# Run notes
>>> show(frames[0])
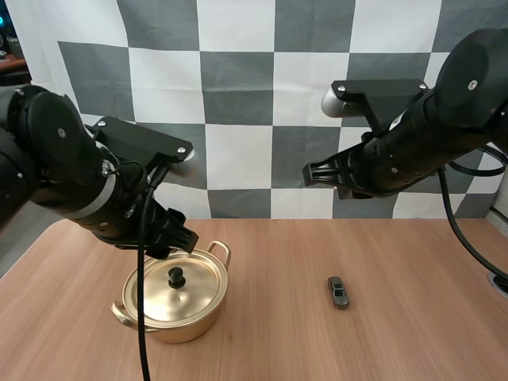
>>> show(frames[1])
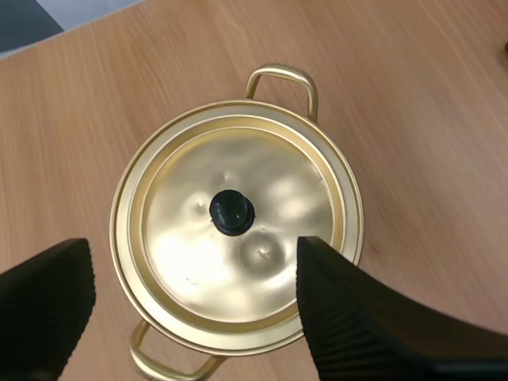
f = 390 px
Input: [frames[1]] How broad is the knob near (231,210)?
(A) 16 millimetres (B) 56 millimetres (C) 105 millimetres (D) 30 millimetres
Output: (D)
